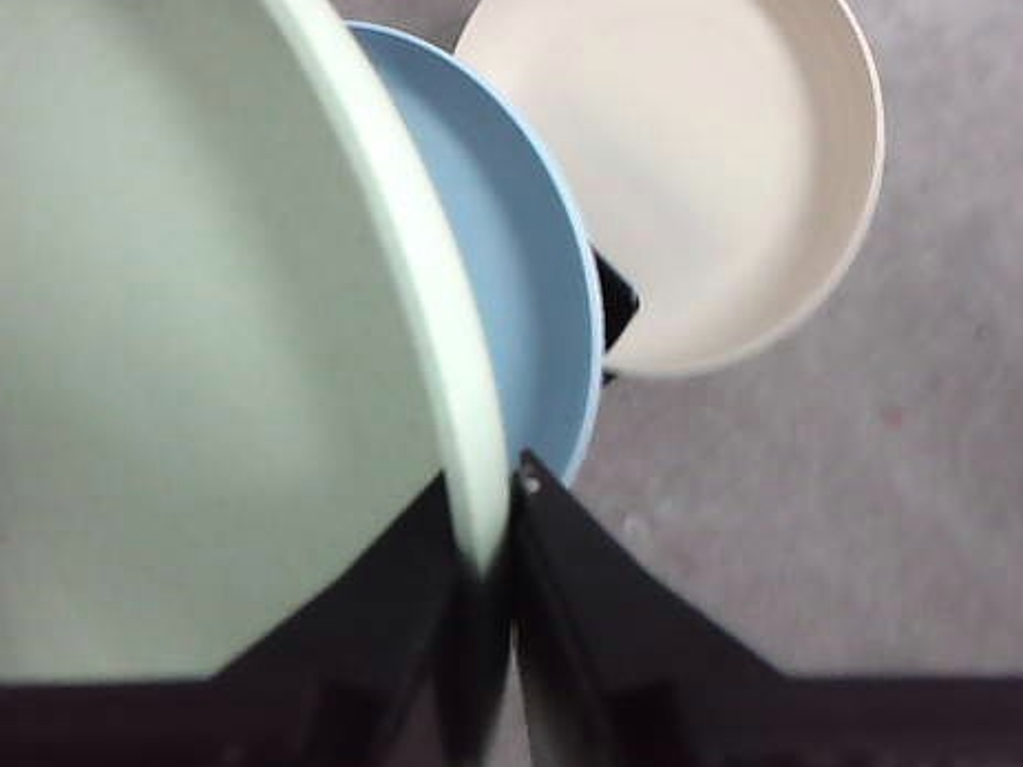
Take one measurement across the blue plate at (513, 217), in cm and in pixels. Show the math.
Physical size ≈ 12.9 cm
Edge pixels: (438, 50), (585, 445)
Size in the image = √((585 - 438)² + (445 - 50)²) = 421 px
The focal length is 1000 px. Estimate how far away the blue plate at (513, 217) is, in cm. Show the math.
Depth = focal length · physical size / size in the image = 1000 · 12.9 / 421 = 30.6 cm
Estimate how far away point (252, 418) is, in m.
0.17
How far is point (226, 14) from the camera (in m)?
0.14
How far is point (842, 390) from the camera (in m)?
0.51
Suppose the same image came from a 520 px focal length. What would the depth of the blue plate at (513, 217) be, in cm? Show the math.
Depth = focal length · physical size / size in the image = 520 · 12.9 / 421 = 15.9 cm
